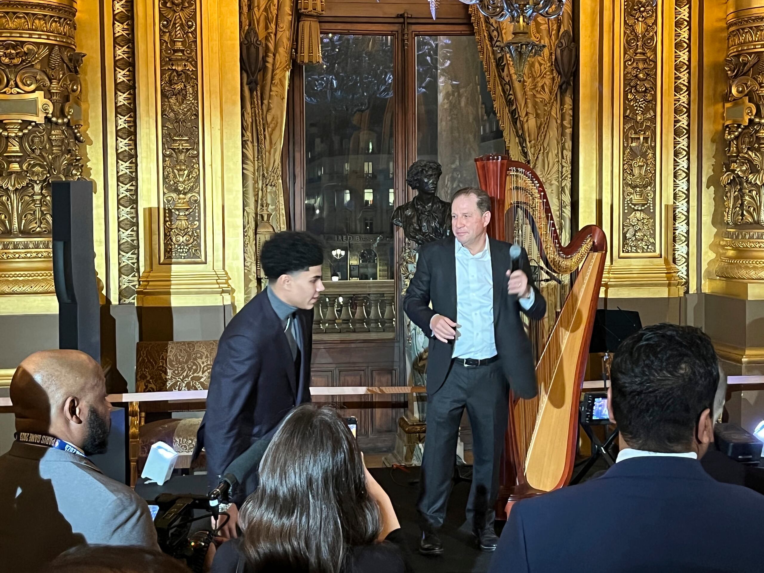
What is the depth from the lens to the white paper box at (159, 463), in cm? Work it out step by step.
Edges: (163, 442), (149, 482)
Actual span across the view ≈ 13.2 cm
Span in the image = √((163 - 149)² + (482 - 442)²) = 42 px
Focal length ≈ 860 px
Depth = focal length · actual span / span in the image = 860 · 13.2 / 42 = 270.3 cm
